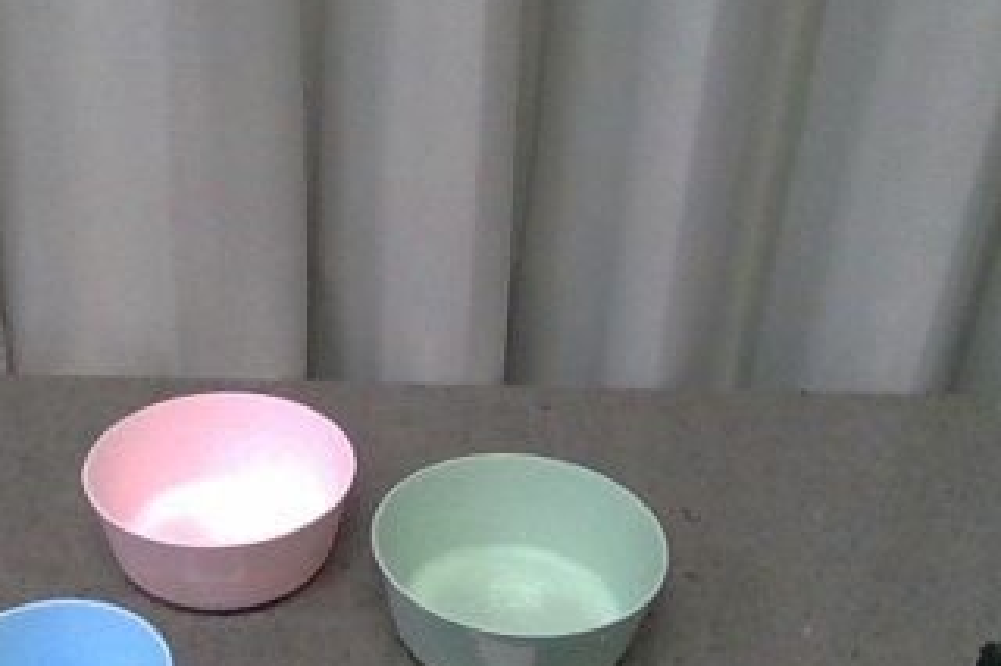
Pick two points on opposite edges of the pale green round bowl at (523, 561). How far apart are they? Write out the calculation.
Actual size ≈ 11.4 cm
Edges: (383, 576), (664, 576)
Size in pixels = 664 - 383 = 281 px
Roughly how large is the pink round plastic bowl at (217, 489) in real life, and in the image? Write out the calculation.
Actual size ≈ 11.2 cm
Edges: (92, 500), (342, 500)
Size in pixels = 342 - 92 = 250 px
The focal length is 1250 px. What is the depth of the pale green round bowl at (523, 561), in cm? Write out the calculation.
Distance from the camera = focal length * actual size / size in pixels = 1250 * 11.4 / 281 = 50.7 cm
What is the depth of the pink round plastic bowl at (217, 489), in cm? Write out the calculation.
Distance from the camera = focal length * actual size / size in pixels = 1250 * 11.2 / 250 = 56.0 cm
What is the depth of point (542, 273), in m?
0.712
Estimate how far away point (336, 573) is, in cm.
55.6
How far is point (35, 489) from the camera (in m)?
0.616
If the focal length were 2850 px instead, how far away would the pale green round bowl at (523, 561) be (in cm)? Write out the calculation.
Distance from the camera = focal length * actual size / size in pixels = 2850 * 11.4 / 281 = 115.6 cm
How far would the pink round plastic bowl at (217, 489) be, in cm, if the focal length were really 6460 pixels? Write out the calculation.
Distance from the camera = focal length * actual size / size in pixels = 6460 * 11.2 / 250 = 289.4 cm
